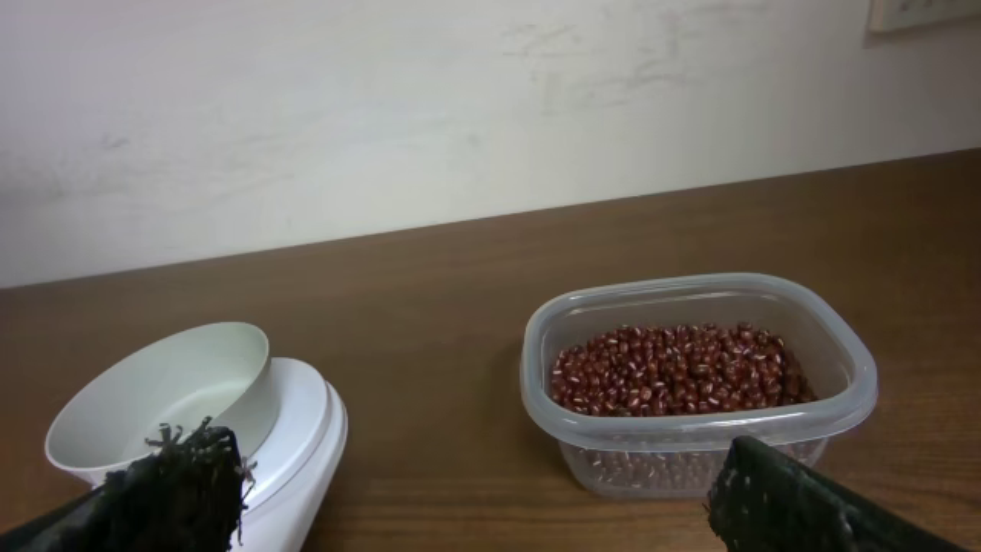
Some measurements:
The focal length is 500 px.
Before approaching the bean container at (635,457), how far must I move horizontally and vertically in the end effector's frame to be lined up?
69 mm to the right, 102 mm down
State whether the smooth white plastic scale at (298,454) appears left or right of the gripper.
left
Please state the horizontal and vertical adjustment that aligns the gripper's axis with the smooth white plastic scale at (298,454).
110 mm to the left, 142 mm down
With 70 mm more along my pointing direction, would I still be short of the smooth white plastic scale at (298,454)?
yes
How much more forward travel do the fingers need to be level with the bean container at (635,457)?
104 mm
